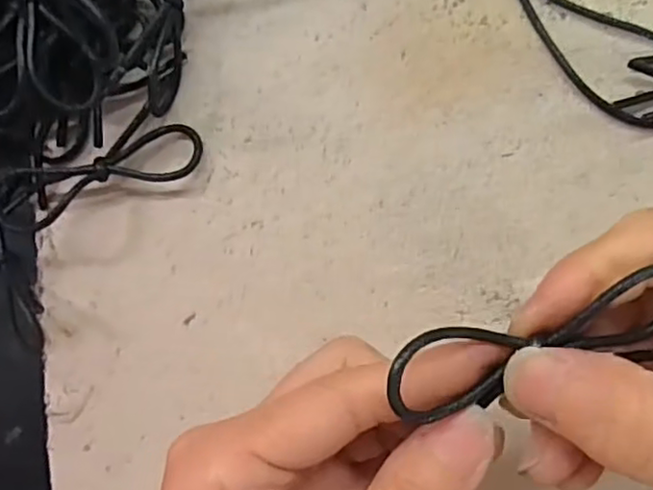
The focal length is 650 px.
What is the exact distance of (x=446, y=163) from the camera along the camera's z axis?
0.223 metres

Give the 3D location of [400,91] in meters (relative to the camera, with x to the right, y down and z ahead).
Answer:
(0.027, -0.055, 0.226)

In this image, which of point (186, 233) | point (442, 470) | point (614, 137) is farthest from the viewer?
point (186, 233)

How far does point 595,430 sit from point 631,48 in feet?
0.471

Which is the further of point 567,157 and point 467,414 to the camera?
point 567,157

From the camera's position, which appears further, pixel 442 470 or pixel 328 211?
pixel 328 211

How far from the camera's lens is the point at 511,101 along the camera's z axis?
0.220 m

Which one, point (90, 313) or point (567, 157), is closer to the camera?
point (567, 157)

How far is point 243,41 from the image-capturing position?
0.774ft

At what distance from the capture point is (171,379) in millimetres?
234

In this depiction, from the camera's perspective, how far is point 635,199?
0.212 m

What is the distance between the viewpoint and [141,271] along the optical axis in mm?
237

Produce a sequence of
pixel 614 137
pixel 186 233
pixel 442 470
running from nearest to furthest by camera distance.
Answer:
1. pixel 442 470
2. pixel 614 137
3. pixel 186 233

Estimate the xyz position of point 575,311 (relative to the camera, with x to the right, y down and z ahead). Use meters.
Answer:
(0.057, 0.015, 0.143)

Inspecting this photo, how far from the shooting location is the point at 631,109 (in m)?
0.210

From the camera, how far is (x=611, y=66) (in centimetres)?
21.5

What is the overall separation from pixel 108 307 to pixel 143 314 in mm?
14

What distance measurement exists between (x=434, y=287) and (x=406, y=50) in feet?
0.277

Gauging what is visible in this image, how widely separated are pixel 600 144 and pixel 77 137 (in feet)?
0.612

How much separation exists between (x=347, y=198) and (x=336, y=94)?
38 mm

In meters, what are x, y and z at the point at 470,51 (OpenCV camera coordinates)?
(0.051, -0.068, 0.223)

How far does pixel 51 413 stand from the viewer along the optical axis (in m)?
0.241

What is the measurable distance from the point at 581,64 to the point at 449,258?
0.267 feet
